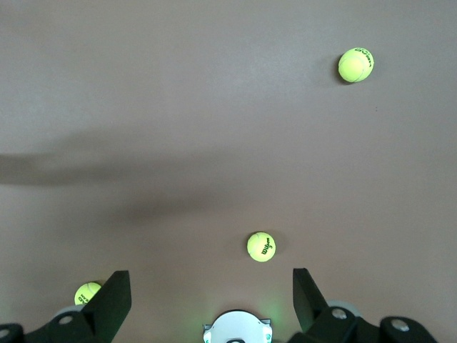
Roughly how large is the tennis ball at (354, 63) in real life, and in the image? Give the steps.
True span ≈ 6.5 cm
Endpoints: (344, 53), (367, 76)
Span in the image = √((367 - 344)² + (76 - 53)²) = 33 px
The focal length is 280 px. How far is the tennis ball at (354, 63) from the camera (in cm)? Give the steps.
Depth = focal length · true span / span in the image = 280 · 6.5 / 33 = 55.2 cm
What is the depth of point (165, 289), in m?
0.742
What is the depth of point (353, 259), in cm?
71.6
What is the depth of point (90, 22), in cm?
58.7
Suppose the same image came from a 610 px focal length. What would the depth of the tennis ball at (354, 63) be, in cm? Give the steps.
Depth = focal length · true span / span in the image = 610 · 6.5 / 33 = 120.2 cm
